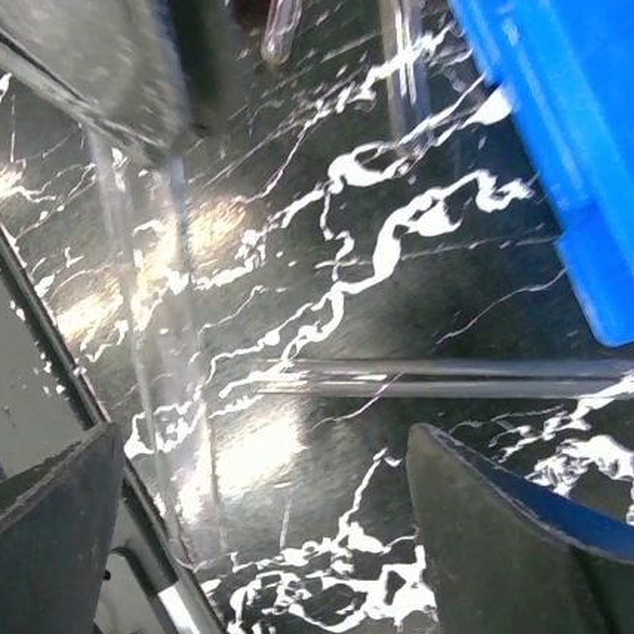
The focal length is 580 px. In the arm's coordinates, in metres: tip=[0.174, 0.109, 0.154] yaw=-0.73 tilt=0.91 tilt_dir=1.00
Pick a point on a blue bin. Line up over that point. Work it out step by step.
Blue bin: at (622, 88)
Where the gripper would land: (326, 406)
Error right in the image ~ 0.138 m
Error up in the image ~ 0.145 m
Image right, in the arm's axes = (cos(yaw), sin(yaw)) = (cos(-0.73), sin(-0.73)) = (0.745, -0.667)
Image up, in the arm's axes = (-sin(yaw), cos(yaw)) = (0.667, 0.745)
Move = error right * image right + error up * image up = 0.138 * (0.745, -0.667) + 0.145 * (0.667, 0.745) = (0.200, 0.016) m
Goal = tip + move = (0.174, 0.109) + (0.200, 0.016) = (0.374, 0.125) m
Distance to move = sqrt(0.200**2 + 0.016**2) = 0.201 m
Lined up before the move (within 0.02 m)? 0.201 >= 0.02, so no
